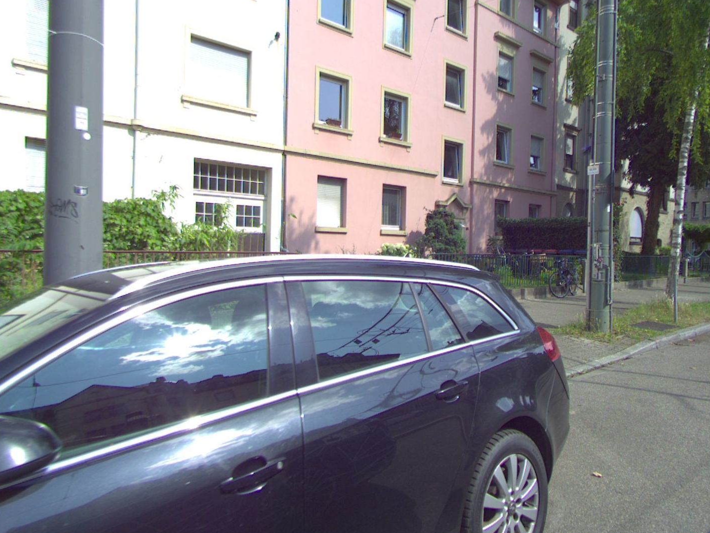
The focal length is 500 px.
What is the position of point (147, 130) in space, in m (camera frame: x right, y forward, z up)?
(-5.24, 12.43, 3.30)

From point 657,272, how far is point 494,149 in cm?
926

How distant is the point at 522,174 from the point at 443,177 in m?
5.57

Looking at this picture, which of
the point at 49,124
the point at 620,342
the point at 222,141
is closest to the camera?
the point at 620,342

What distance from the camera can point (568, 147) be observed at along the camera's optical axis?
26.0 meters

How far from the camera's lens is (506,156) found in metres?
23.0

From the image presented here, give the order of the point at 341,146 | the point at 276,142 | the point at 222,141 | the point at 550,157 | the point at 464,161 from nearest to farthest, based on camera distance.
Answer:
the point at 222,141, the point at 276,142, the point at 341,146, the point at 464,161, the point at 550,157

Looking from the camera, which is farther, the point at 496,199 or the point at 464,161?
the point at 496,199

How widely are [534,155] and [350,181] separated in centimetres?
1386

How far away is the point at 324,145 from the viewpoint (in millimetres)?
15962

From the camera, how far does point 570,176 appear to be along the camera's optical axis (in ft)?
86.0

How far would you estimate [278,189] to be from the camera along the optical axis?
14.9 m

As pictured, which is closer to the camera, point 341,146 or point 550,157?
point 341,146

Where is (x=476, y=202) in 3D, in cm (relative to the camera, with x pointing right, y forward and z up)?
(517, 2109, 264)

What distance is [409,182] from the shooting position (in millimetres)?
18469

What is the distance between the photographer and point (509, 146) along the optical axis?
75.0 ft

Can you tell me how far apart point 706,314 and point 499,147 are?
1468 cm

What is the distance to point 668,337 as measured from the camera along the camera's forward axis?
8.68 m

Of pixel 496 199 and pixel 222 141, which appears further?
pixel 496 199

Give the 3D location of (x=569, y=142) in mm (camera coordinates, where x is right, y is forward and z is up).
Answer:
(11520, 26408, 6384)

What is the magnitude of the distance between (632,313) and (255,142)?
10.5 metres

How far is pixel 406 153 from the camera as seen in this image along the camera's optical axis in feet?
60.2

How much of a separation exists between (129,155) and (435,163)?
37.3ft
